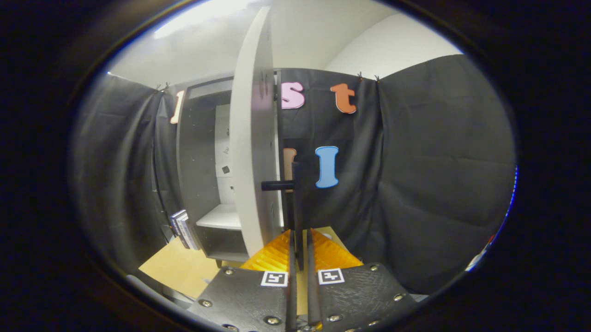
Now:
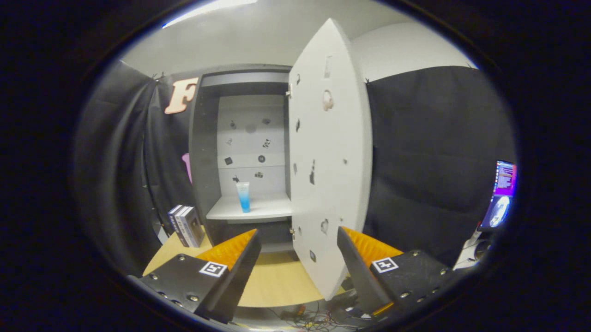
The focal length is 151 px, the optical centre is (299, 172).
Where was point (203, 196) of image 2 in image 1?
[192, 203]
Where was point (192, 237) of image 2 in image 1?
[192, 240]
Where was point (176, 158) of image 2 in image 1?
hidden
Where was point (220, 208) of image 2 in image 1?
[213, 216]
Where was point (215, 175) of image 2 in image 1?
[213, 183]
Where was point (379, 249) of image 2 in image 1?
on the gripper
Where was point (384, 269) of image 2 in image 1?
on the gripper
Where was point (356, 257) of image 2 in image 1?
on the gripper
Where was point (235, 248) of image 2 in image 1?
on the gripper
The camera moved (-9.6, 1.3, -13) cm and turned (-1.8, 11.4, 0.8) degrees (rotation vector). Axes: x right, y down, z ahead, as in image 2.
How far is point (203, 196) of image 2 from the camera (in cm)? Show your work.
Match in image 1: (192, 203)
Lens distortion: too large to triangulate
Depth by eye ~ 50.2 cm
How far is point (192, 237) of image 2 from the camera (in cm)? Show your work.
Match in image 1: (192, 240)
Lens distortion: too large to triangulate
Depth by eye ~ 60.3 cm
